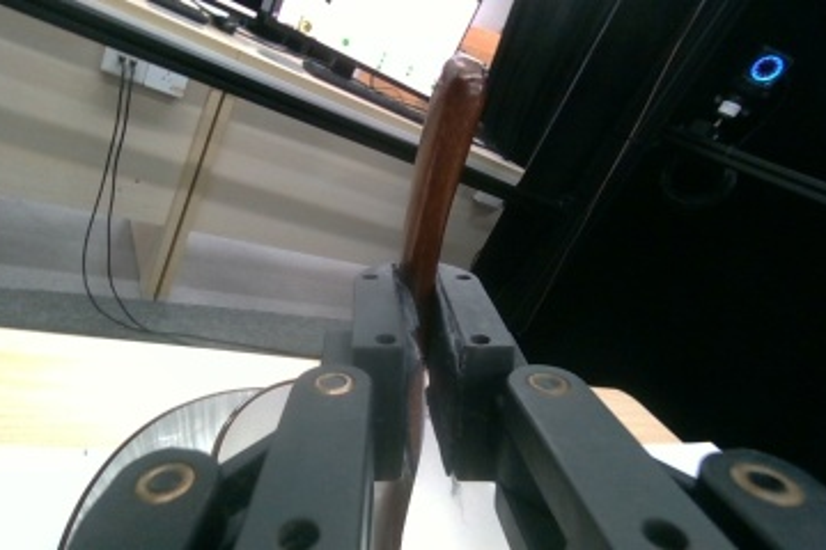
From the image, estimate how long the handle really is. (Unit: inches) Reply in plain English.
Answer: Looks like 1.6 inches.
